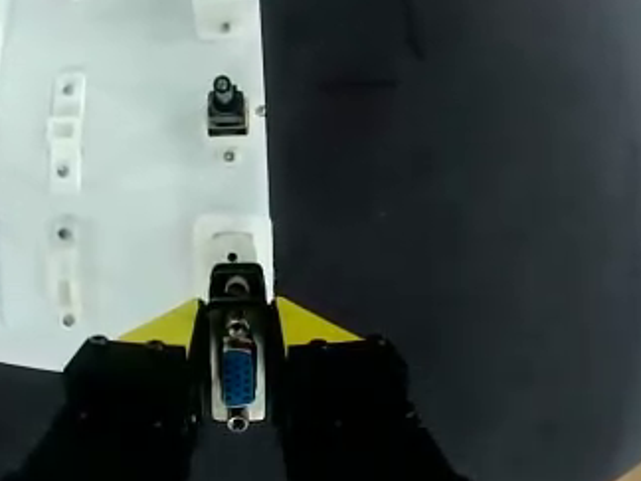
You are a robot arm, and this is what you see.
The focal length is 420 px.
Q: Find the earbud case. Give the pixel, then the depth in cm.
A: Not in the image
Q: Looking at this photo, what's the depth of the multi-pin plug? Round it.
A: ~11 centimetres
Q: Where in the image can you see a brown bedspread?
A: Not found
